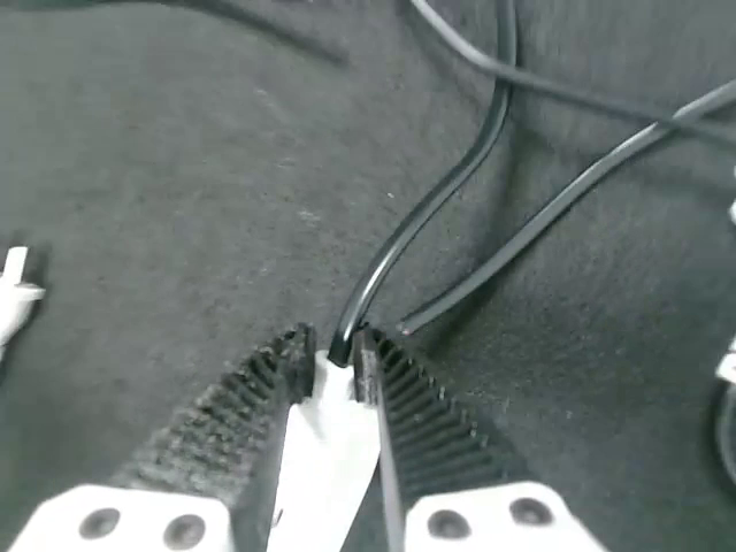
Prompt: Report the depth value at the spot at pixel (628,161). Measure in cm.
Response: Roughly 15 centimetres

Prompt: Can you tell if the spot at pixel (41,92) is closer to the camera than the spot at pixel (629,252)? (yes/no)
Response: No

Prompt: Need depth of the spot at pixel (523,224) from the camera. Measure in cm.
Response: Roughly 16 centimetres

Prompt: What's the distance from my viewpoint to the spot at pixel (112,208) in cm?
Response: Roughly 19 centimetres

